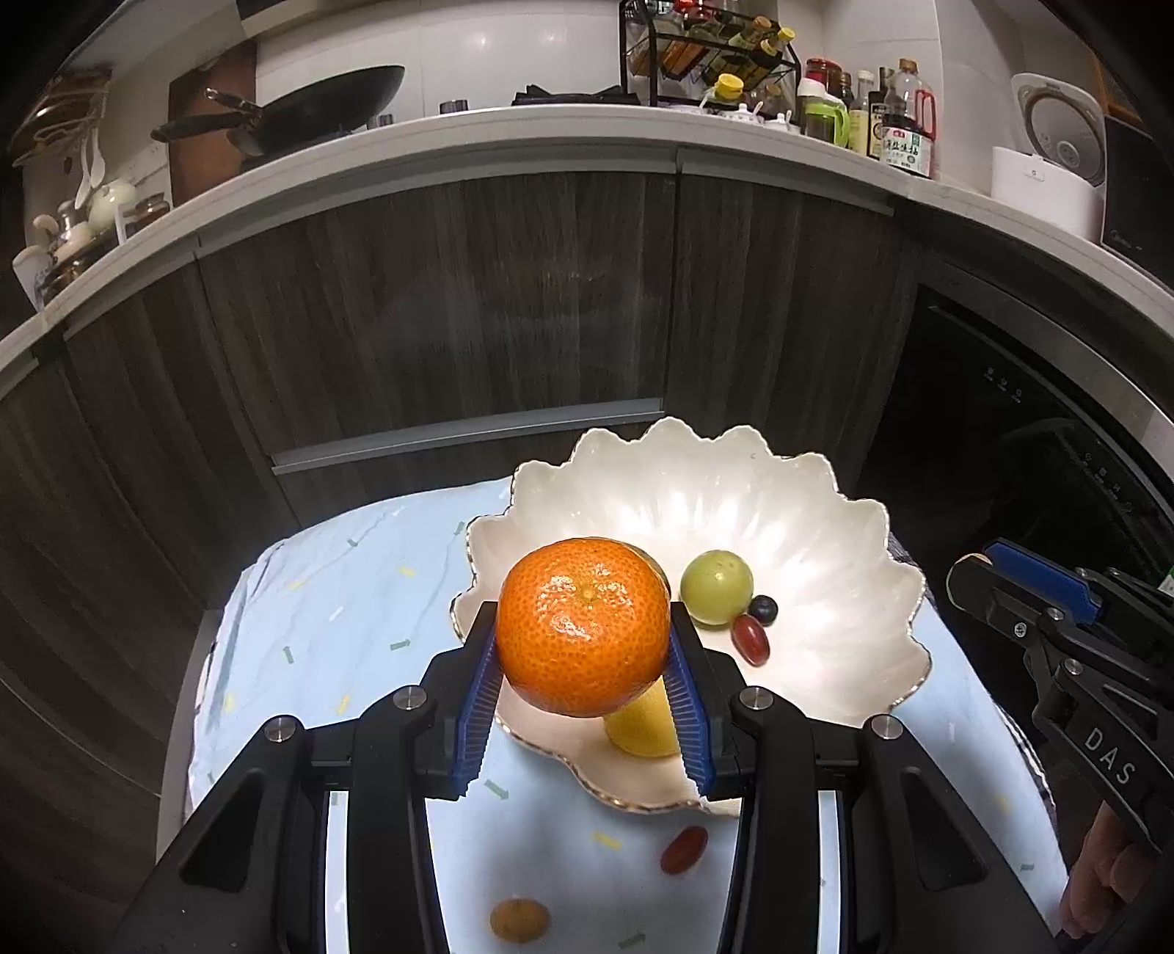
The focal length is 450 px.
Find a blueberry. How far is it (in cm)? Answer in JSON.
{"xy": [764, 607], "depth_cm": 27.2}
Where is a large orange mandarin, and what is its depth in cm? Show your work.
Location: (585, 604)
Edges: (496, 627), (668, 627)
Apparent size = 668 - 496 = 172 px
Actual size: about 3.9 cm
Distance = focal length * actual size / apparent size = 450 * 3.9 / 172 = 10.2 cm
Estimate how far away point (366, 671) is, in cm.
25.9
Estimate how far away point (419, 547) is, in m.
0.34
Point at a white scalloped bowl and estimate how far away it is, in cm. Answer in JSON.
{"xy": [679, 494], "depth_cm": 34.5}
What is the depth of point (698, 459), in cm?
34.3
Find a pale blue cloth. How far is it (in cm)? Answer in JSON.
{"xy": [340, 614], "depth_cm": 29.0}
